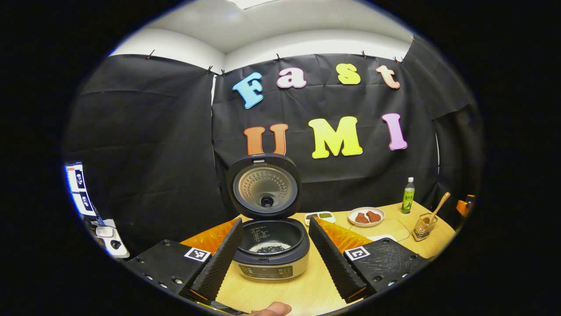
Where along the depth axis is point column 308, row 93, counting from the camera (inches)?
approx. 33.9 inches

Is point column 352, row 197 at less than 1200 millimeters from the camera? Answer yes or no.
yes

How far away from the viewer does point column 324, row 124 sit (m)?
approx. 0.830 meters

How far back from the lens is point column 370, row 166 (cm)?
approx. 75.2 centimeters

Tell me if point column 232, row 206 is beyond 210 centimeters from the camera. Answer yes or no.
no

